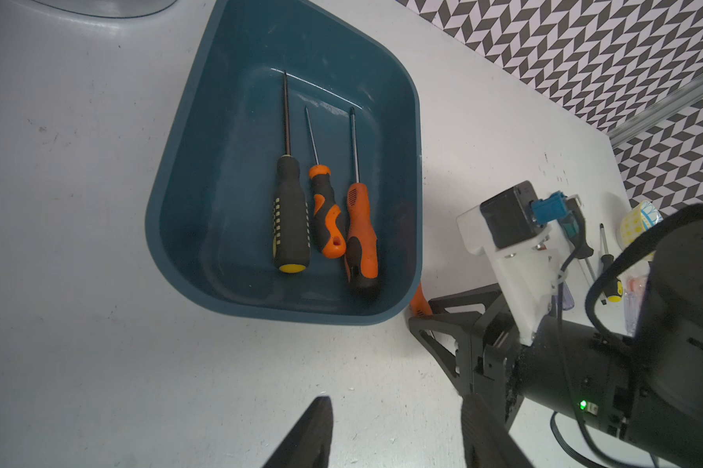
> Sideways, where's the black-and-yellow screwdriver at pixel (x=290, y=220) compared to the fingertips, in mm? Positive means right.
-71
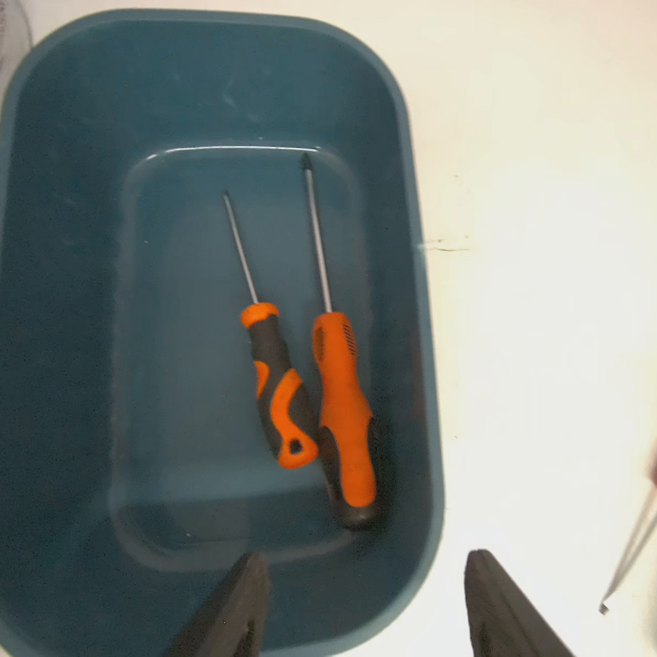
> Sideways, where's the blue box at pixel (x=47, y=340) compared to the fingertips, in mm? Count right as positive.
-127
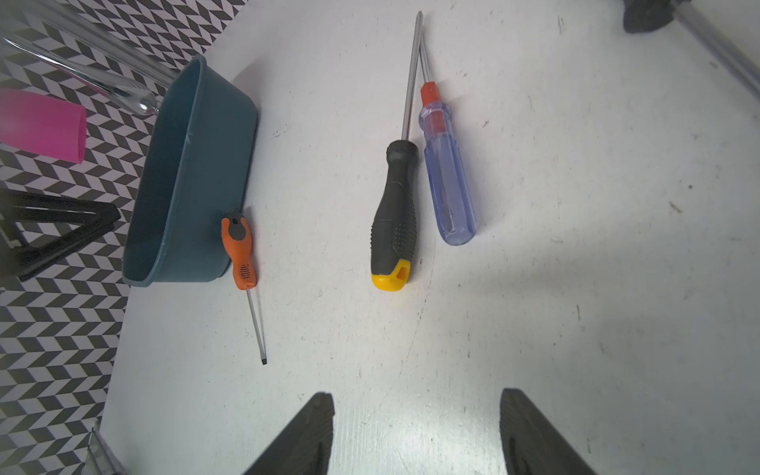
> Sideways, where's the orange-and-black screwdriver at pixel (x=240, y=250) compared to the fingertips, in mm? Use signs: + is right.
-163
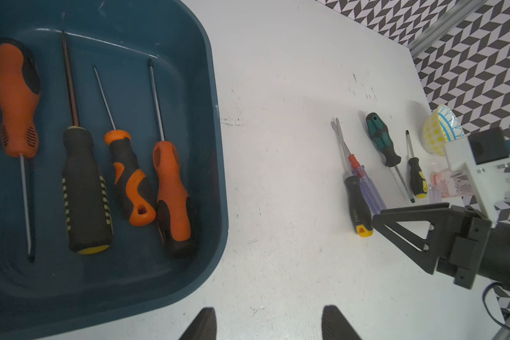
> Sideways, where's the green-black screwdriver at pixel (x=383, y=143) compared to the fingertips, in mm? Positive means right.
+234
